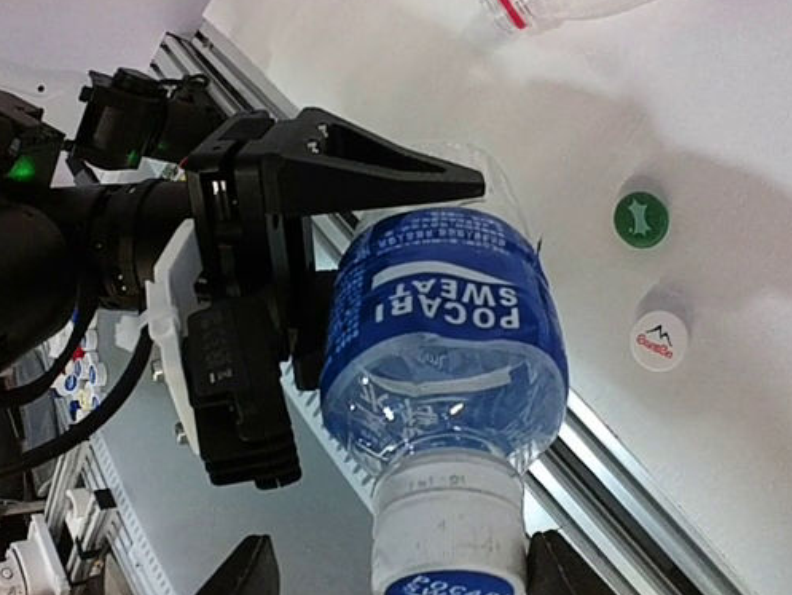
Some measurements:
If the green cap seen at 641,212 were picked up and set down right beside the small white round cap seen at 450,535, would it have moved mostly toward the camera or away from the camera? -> Toward the camera
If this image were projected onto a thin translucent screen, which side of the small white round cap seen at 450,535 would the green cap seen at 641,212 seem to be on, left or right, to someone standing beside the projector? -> Right
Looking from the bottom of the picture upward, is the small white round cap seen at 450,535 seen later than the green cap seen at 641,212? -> No
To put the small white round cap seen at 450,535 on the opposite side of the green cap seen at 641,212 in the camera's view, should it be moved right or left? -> Right
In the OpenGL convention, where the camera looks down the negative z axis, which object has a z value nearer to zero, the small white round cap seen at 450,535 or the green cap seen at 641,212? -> The small white round cap
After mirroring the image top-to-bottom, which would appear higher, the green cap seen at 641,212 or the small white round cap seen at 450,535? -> The small white round cap
